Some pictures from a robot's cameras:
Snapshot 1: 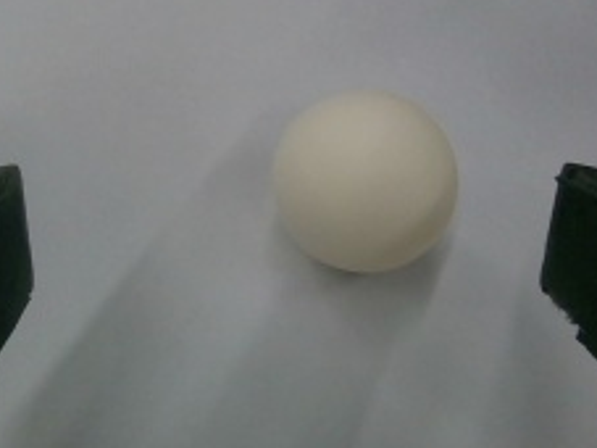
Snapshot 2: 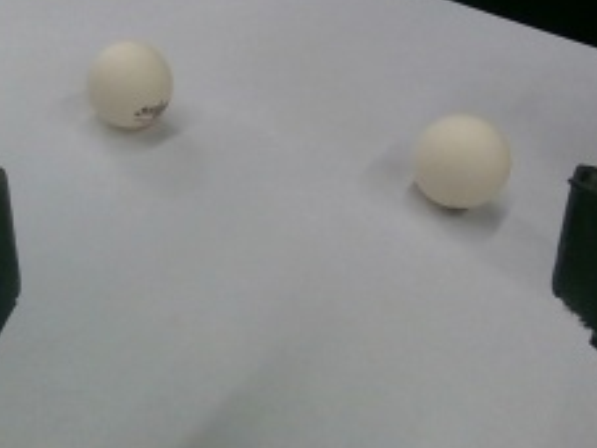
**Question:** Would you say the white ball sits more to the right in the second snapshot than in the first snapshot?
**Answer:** no

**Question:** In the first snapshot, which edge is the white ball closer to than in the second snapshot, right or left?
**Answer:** right

